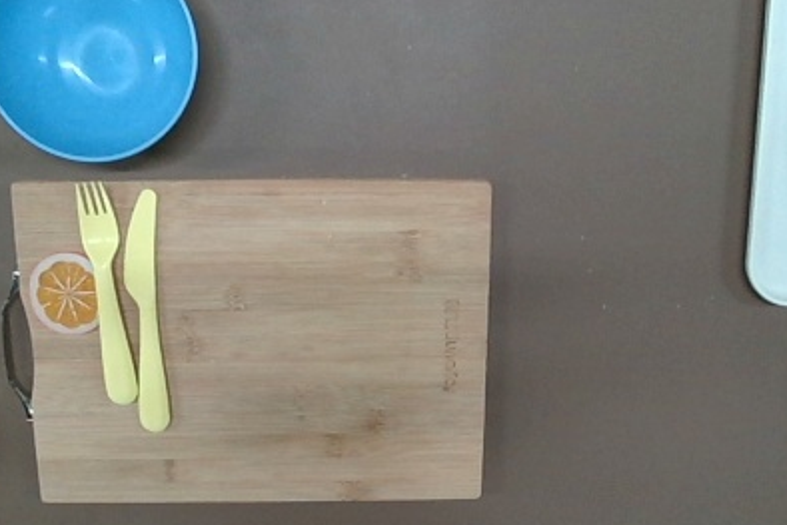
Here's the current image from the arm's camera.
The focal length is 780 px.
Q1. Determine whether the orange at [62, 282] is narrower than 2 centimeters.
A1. No

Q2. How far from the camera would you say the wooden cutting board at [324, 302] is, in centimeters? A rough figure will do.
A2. Approximately 55 centimeters.

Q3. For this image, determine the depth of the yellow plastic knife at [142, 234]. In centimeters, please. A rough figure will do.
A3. The camera is 53 centimeters from the yellow plastic knife at [142, 234].

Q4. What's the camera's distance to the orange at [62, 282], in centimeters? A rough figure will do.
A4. About 54 centimeters from the camera.

